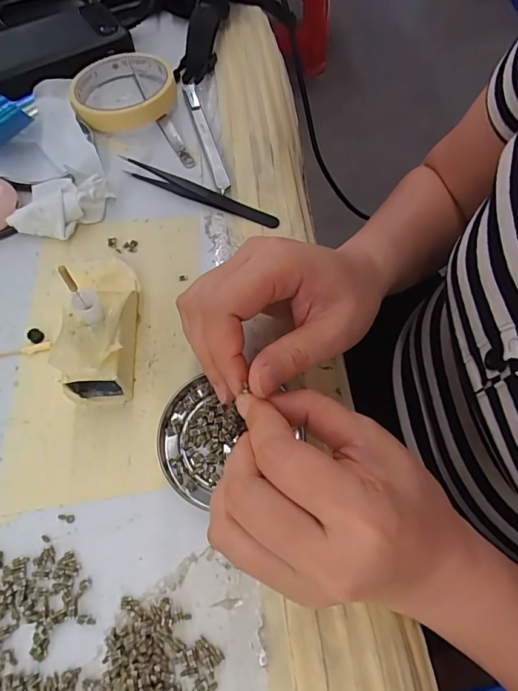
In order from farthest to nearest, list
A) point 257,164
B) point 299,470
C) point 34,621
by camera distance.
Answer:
1. point 257,164
2. point 34,621
3. point 299,470

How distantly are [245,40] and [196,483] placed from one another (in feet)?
1.348

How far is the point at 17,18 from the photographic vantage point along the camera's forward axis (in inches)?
15.86

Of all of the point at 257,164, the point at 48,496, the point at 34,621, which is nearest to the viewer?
the point at 34,621

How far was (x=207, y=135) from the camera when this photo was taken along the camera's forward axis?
34.6cm

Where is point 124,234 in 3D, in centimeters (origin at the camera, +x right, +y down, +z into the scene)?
(-9.7, -8.0, 30.7)

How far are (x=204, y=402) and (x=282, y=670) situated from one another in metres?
0.134

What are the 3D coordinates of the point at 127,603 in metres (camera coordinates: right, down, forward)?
(-0.063, 0.125, 0.204)

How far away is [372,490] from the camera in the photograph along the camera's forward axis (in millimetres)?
152

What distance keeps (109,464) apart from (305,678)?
0.462ft

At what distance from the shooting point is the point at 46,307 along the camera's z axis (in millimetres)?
280

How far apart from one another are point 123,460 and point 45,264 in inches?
5.97

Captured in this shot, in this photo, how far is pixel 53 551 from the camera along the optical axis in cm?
21.5

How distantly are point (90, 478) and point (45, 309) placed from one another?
4.63 inches

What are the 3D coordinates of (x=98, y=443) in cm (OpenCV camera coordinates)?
(-9.1, 5.6, 24.1)

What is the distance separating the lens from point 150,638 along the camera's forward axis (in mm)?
195

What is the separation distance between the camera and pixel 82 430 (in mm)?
244

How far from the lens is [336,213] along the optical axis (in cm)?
137.7

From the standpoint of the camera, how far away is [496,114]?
0.893ft

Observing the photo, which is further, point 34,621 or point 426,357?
point 426,357

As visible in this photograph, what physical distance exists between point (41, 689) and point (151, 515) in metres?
0.083

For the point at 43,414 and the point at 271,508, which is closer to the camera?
the point at 271,508

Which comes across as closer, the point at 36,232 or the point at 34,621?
the point at 34,621
